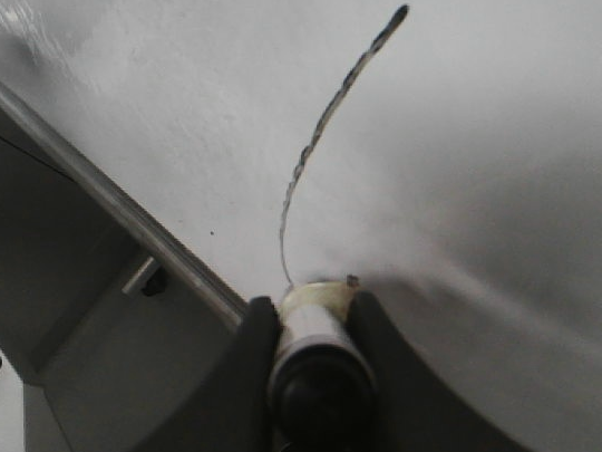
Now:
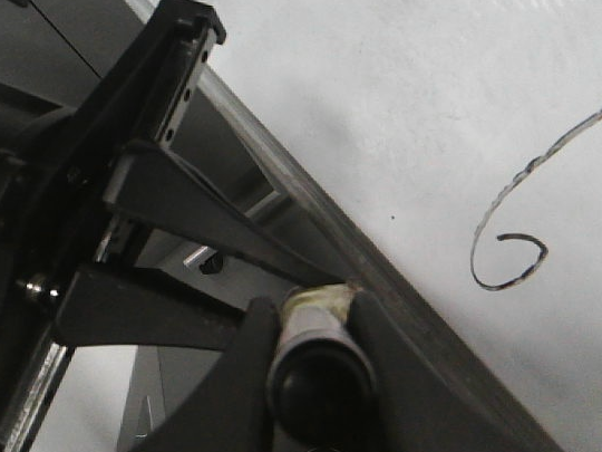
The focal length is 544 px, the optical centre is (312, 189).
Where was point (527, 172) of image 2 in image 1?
[302, 165]
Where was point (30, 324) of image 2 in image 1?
moved
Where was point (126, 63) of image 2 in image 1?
moved
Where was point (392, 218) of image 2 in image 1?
[212, 233]
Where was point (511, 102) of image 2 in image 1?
[269, 91]
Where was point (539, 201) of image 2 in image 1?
[320, 193]
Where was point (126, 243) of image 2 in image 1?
moved
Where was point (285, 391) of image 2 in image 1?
on the gripper
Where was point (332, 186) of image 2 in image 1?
[155, 210]
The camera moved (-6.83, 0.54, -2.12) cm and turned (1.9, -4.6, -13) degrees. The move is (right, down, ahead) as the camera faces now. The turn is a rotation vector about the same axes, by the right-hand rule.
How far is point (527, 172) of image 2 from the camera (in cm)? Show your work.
Same point in image 1: (302, 165)
Lens distortion: small
With the camera's turn undone = (302, 165) rotated by (-1.9, 4.6, 13) degrees = (349, 186)
Parallax in x = 349 − 527 = -178 px
Pixels from centre = 349 − 312 = 37 px
Depth = (focal length × move right − pixels from centre × move ahead) ÷ parallax = (544 × (-6.83) − 37 × (-2.12)) ÷ (-178) = (-3715.52 − (-78.44)) ÷ (-178) = -3637.08 ÷ (-178) = 20.4 cm
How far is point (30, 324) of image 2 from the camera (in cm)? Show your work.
Same point in image 1: it moved, so can't triangulate
Depth ≈ 15.6 cm
